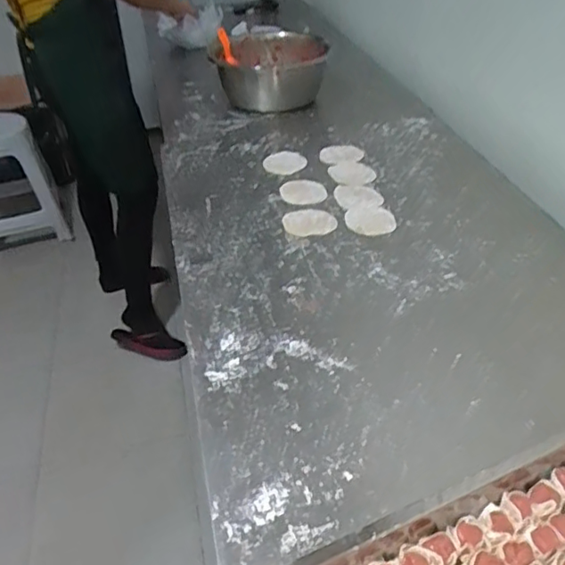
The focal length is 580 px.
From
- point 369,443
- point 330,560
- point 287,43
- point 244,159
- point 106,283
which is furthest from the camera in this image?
point 106,283

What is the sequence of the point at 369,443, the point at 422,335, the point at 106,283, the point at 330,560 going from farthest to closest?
the point at 106,283 > the point at 422,335 > the point at 369,443 > the point at 330,560

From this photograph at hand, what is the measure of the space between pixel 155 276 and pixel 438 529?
1.619 metres

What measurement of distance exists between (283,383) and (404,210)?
41.2 cm

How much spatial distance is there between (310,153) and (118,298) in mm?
1110

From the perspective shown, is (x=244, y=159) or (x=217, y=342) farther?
(x=244, y=159)

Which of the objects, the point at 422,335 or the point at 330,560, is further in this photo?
the point at 422,335

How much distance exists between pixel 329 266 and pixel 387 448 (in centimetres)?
31.4

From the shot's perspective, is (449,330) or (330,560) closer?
(330,560)

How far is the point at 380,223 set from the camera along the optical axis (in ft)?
3.011

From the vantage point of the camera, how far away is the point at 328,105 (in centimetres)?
122.1

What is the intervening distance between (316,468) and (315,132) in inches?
28.87

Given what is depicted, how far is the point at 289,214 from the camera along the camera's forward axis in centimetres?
94.8

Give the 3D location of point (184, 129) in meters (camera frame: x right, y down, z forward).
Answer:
(-0.188, -0.291, 1.102)

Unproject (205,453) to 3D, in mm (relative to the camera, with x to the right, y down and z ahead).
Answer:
(-82, 181, 614)

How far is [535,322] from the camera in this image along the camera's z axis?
0.722 m

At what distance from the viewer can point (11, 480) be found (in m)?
1.986

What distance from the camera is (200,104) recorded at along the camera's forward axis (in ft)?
4.314

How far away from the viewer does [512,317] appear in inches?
29.00

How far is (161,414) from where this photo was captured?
168.9 cm

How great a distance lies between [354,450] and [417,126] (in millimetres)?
783

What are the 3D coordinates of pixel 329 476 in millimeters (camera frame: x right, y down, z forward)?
(47, 194, 580)

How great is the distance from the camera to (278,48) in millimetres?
1322
